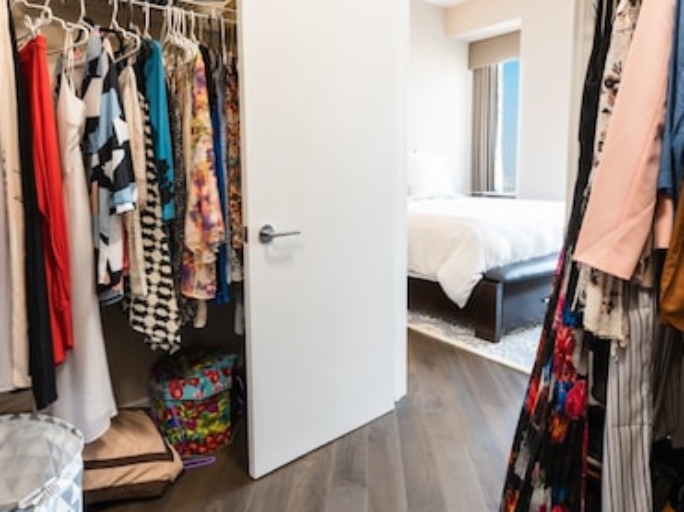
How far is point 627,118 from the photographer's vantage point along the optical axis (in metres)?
0.92

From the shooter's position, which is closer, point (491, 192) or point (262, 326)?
point (262, 326)

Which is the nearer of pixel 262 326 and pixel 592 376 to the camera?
pixel 592 376

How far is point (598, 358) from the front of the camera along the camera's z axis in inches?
44.8

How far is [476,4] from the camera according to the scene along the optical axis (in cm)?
533

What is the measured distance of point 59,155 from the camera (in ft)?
4.36

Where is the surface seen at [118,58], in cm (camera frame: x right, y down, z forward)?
(-76, -67, 148)

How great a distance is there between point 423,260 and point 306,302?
1511 millimetres

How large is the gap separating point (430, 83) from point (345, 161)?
4.31 meters

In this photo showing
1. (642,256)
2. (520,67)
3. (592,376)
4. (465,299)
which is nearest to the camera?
(642,256)

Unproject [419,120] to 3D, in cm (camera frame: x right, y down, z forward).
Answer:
(92, -166, 561)

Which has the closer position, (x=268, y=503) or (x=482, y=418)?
(x=268, y=503)

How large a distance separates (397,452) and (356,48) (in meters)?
1.60

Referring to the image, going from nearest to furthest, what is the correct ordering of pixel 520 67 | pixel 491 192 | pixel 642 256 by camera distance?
1. pixel 642 256
2. pixel 520 67
3. pixel 491 192

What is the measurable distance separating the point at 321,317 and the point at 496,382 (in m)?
1.14

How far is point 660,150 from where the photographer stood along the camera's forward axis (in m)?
0.90

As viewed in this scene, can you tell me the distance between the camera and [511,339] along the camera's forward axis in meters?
3.00

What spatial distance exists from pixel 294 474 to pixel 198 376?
50cm

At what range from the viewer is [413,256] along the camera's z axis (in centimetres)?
319

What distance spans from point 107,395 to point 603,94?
1.63 metres

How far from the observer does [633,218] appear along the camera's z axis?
36.2 inches

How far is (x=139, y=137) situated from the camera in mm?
1453

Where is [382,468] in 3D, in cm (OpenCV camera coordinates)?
(14, 78, 186)
